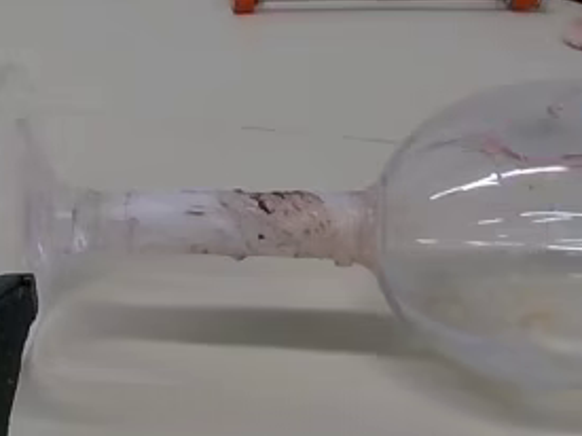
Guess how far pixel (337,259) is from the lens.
approx. 0.195 m
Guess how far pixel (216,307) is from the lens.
approx. 0.217 m
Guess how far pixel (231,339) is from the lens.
approx. 0.207 m
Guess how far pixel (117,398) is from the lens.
approx. 0.188 m
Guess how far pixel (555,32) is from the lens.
approx. 0.491 m
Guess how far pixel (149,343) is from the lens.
approx. 0.204 m
